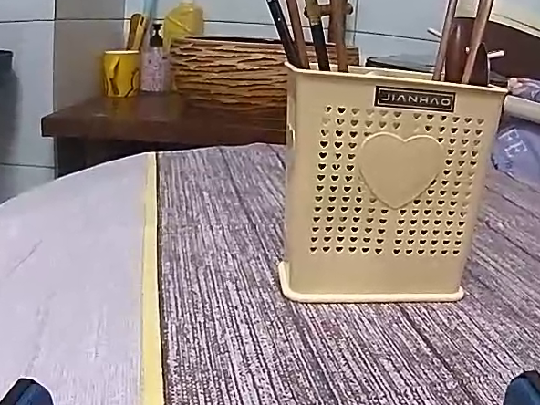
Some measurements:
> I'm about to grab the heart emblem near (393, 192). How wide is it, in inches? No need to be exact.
2 in
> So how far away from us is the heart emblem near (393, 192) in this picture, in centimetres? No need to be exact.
35 cm
